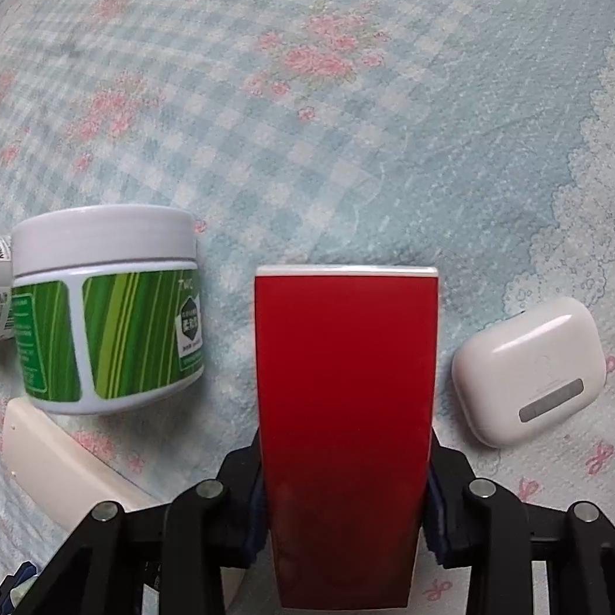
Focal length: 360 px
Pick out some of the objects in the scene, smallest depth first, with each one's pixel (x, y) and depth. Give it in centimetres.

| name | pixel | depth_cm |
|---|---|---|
| green and white jar | [106, 301] | 7.8 |
| white earbud case | [520, 377] | 10.8 |

